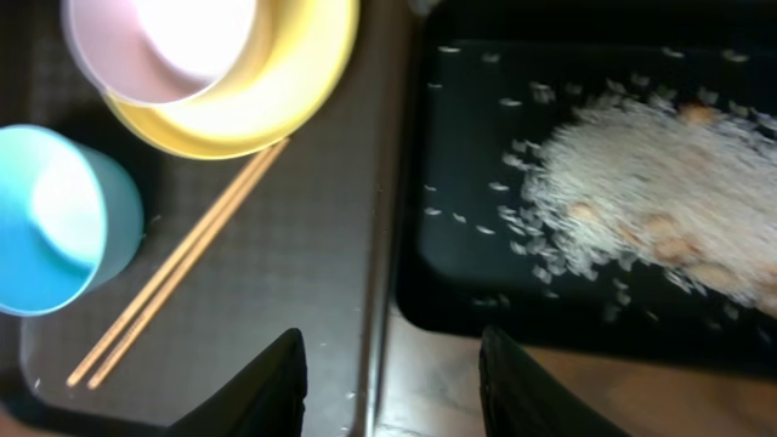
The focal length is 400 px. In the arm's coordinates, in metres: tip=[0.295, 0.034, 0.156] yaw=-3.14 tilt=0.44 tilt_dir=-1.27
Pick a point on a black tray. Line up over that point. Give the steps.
Black tray: at (468, 285)
Spot straight below the gripper: (420, 268)
Gap right in the image ≈ 0.030 m
Gap up in the image ≈ -0.010 m
Image right, in the arm's axes = (cos(yaw), sin(yaw)) = (cos(-3.14), sin(-3.14)) = (-1.000, -0.002)
Image up, in the arm's axes = (-sin(yaw), cos(yaw)) = (0.002, -1.000)
Move = gap right * image right + gap up * image up = 0.030 * (-1.000, -0.002) + (-0.010) * (0.002, -1.000) = (-0.030, 0.010) m
New position = tip + move = (0.295, 0.034) + (-0.030, 0.010) = (0.265, 0.044) m
Distance to move = sqrt((-0.030)^2 + 0.010^2) = 0.032 m
Lined up already (within 0.02 m)? 0.032 >= 0.02, so no
